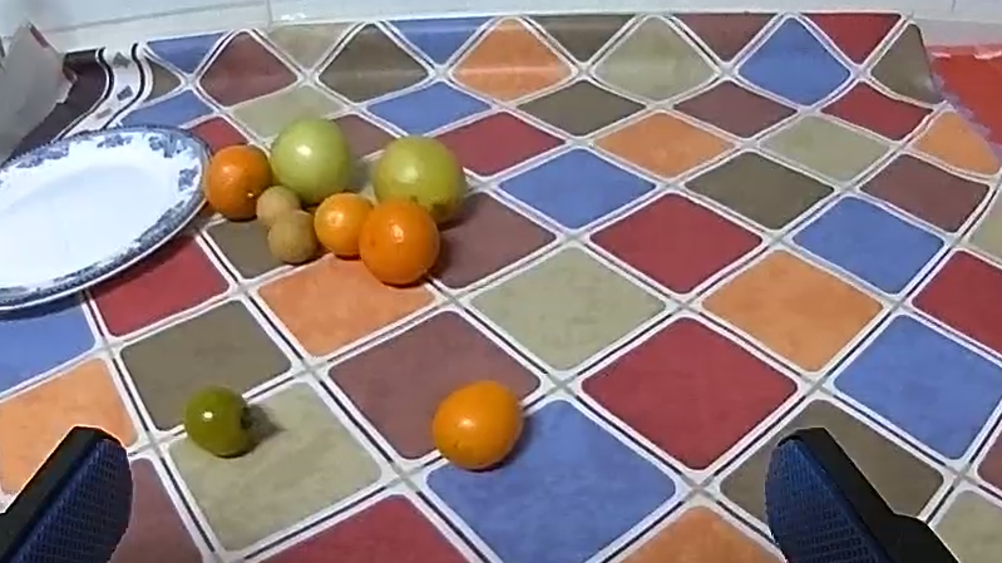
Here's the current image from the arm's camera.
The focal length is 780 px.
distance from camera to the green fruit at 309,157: 17 inches
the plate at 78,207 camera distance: 19 inches
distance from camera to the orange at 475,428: 11 inches
